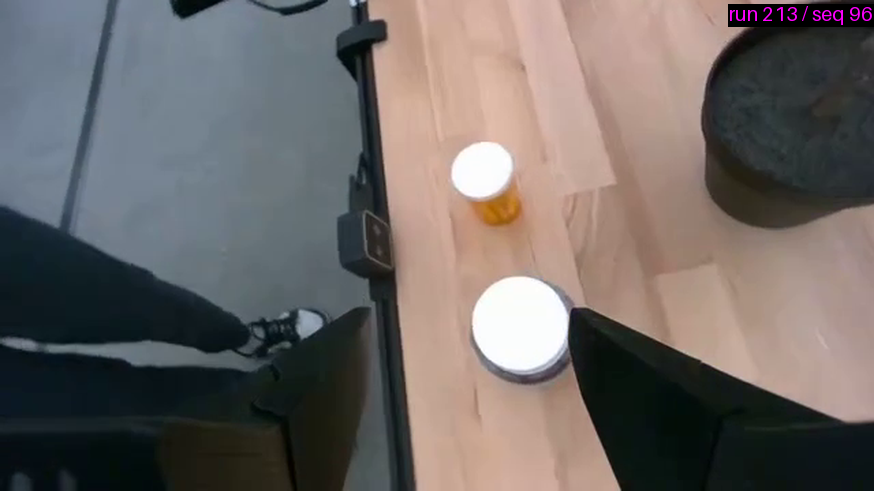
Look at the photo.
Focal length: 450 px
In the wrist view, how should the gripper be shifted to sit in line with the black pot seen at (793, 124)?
right 18.8cm / up 3.4cm
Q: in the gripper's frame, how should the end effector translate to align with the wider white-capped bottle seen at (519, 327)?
right 3.3cm / down 6.4cm
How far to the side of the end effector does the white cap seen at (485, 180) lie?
right 2.5cm
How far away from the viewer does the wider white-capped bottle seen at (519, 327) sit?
23.0cm
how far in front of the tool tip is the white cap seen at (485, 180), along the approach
21.7cm
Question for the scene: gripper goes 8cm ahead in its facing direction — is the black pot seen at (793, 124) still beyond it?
yes
